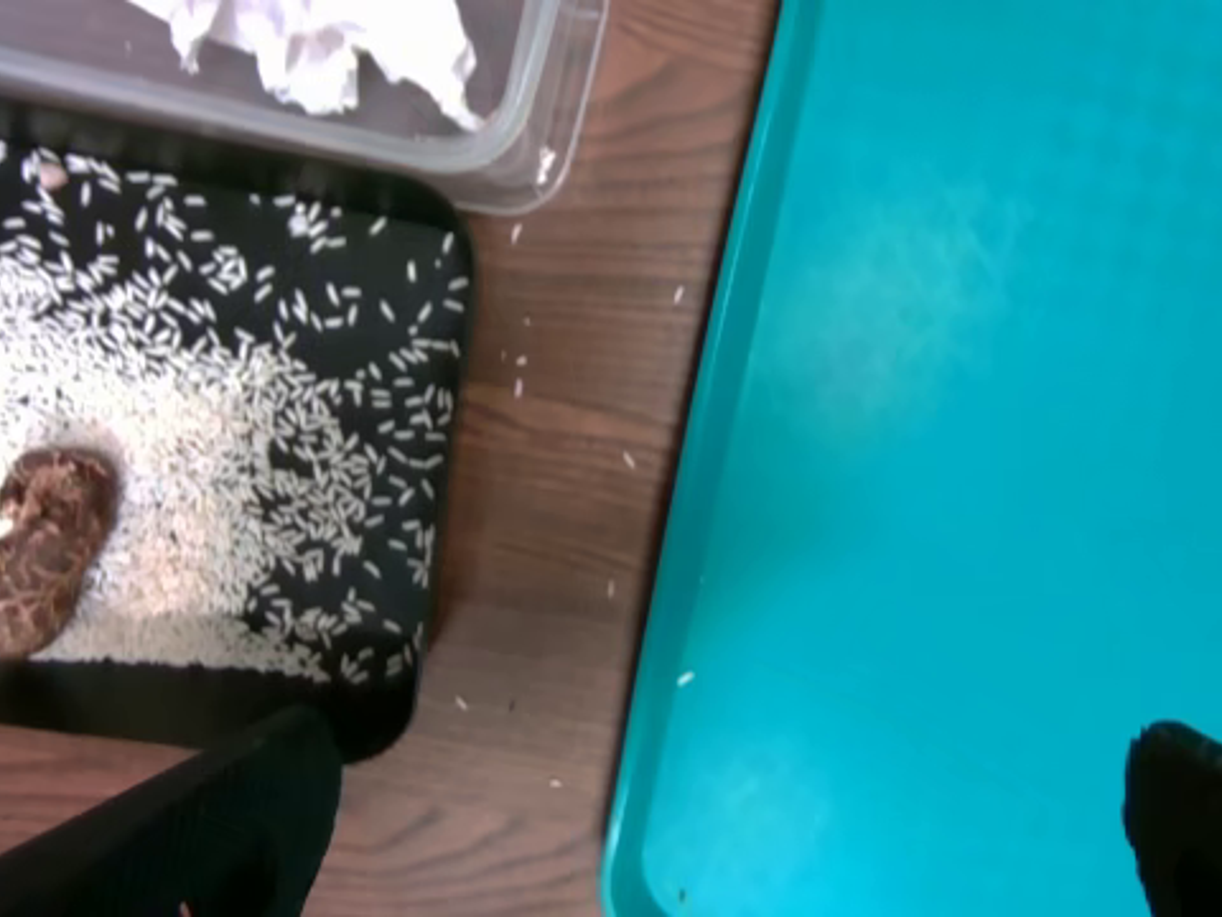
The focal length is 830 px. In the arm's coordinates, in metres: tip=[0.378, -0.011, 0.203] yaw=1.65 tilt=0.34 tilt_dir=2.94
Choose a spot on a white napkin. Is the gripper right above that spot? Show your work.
White napkin: pixel (316, 72)
Going straight down, the gripper lands at: (678, 483)
Offset right in the picture ≈ -0.108 m
Offset up in the picture ≈ 0.128 m
Picture right, in the arm's axes = (cos(yaw), sin(yaw)) = (cos(1.65), sin(1.65)) = (-0.079, 0.997)
Picture up, in the arm's axes = (-sin(yaw), cos(yaw)) = (-0.997, -0.079)
Move = offset right × picture right + offset up × picture up = -0.108 × (-0.079, 0.997) + 0.128 × (-0.997, -0.079) = (-0.119, -0.118) m
Target = tip + move = (0.378, -0.011) + (-0.119, -0.118) = (0.259, -0.129) m
Distance to move = √((-0.119)² + (-0.118)²) = 0.168 m
Lined up (within 0.02 m)? 0.168 ≥ 0.02, so no
